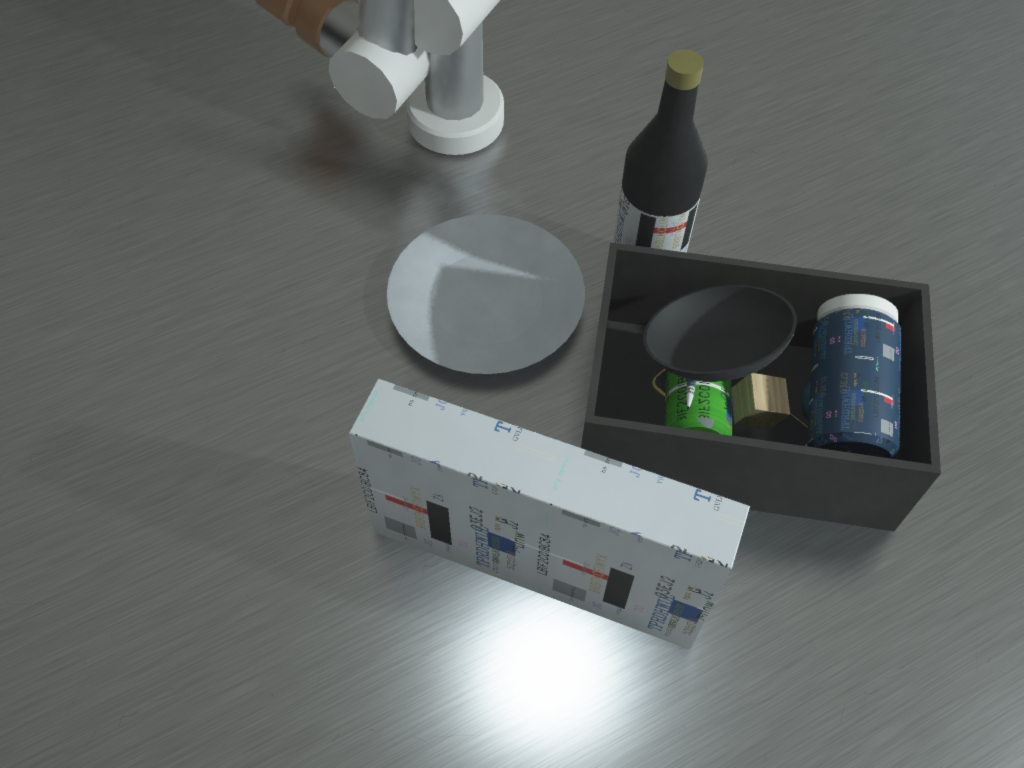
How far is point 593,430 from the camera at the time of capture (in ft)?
2.952

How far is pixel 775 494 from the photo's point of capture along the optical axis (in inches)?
37.24

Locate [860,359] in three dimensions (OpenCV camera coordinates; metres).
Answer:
(0.305, -0.021, 0.909)

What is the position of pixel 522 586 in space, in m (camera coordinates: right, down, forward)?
(0.009, 0.182, 0.935)

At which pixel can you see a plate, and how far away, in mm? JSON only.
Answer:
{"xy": [485, 294], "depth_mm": 1103}

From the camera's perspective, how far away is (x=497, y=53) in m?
1.305

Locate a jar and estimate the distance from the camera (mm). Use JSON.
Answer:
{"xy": [856, 377], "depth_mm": 903}

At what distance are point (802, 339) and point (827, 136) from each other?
31.3 cm

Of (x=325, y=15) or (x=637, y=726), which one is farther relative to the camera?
(x=325, y=15)

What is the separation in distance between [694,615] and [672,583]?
0.176 feet

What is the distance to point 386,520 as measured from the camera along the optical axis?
92.7 cm

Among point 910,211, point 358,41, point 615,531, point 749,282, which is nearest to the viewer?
point 615,531

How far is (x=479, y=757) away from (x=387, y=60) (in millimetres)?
694

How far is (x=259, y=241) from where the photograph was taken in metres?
1.143

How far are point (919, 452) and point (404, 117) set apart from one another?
70.2 centimetres

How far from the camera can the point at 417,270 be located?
1.110 meters

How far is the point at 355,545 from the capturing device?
3.139 feet

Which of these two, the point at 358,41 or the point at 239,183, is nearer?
the point at 358,41

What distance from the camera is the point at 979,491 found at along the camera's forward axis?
993mm
